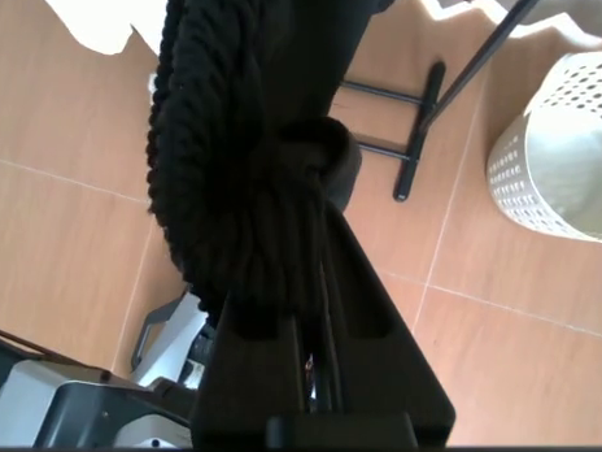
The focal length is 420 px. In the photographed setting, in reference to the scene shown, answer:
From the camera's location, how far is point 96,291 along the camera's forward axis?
1.302 m

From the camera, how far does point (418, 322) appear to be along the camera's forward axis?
4.051 feet

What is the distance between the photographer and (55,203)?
1.315 meters

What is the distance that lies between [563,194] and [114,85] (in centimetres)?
137.3

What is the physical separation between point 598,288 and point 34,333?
66.58 inches

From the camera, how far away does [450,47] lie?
125.6cm

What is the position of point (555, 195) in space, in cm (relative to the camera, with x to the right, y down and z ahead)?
(69.4, -8.3, 121.3)

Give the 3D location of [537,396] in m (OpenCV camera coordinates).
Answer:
(0.652, 0.473, 1.219)

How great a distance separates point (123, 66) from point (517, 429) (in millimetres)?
1595

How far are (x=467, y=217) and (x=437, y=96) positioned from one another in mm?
352

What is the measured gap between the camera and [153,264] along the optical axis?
4.256 ft

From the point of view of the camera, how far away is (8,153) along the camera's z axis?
4.359 ft

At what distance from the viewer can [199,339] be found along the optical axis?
1.011 metres

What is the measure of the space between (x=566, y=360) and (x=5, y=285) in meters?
1.714

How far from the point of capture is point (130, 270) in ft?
4.264

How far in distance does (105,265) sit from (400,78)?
1069mm

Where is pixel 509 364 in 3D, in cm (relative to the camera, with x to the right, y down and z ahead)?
(57.7, 38.6, 122.3)

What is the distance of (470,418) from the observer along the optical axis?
121.9cm
